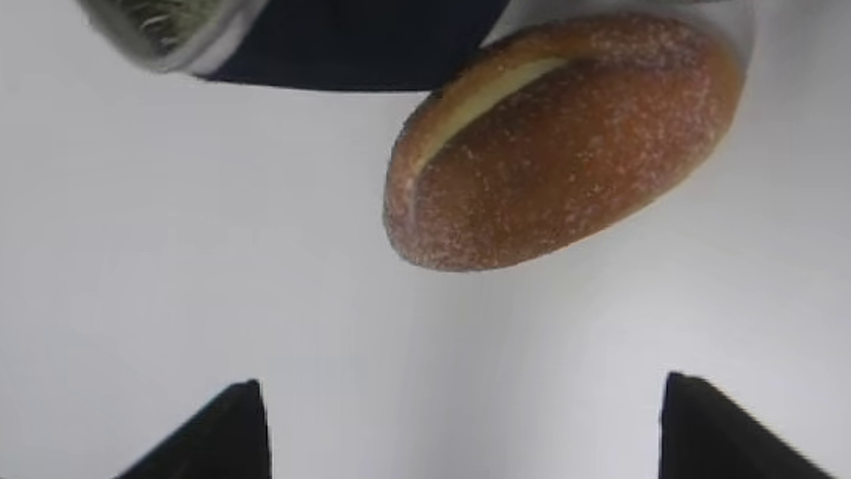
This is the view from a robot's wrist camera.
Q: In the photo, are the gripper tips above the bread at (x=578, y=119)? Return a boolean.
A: false
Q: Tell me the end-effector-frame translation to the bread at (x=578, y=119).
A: 3.2 centimetres right, then 2.6 centimetres up, then 10.2 centimetres forward
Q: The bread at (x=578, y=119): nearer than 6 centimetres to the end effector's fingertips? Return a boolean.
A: false
